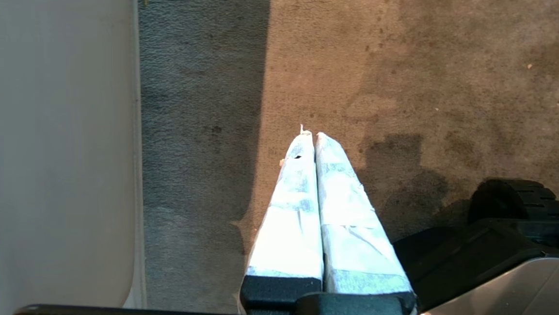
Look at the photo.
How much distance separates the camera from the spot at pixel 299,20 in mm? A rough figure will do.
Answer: 464 mm
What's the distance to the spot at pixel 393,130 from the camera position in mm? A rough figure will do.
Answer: 504 mm
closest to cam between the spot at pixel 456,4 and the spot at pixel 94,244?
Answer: the spot at pixel 94,244
